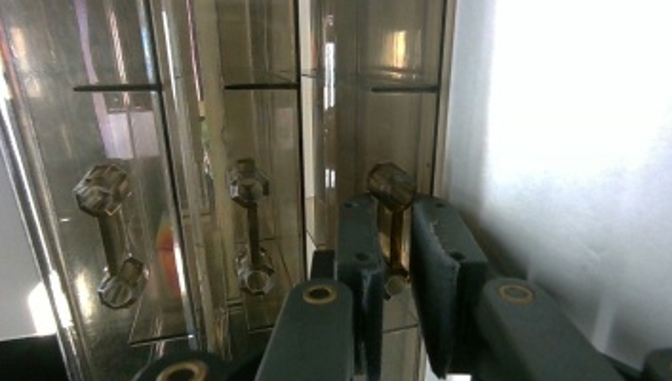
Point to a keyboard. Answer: I can't answer that: there isn't a keyboard in the photo.
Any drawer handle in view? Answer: yes
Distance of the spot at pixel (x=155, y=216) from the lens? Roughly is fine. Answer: around 0.10 m
